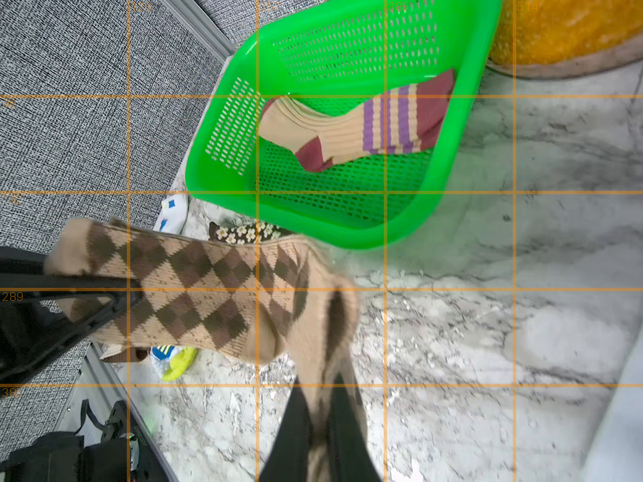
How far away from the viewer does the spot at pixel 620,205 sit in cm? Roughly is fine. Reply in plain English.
The depth is 22 centimetres.
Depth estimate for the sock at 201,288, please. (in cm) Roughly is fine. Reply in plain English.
Roughly 18 centimetres.
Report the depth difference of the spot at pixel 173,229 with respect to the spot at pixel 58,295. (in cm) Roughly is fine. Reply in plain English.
40 centimetres farther.
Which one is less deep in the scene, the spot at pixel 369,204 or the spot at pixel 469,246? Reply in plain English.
Closer: the spot at pixel 469,246
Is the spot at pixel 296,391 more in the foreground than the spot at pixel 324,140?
Yes.
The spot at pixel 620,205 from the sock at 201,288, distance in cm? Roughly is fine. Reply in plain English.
Close to 33 centimetres.
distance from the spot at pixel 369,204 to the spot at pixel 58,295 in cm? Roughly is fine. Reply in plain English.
Close to 29 centimetres.
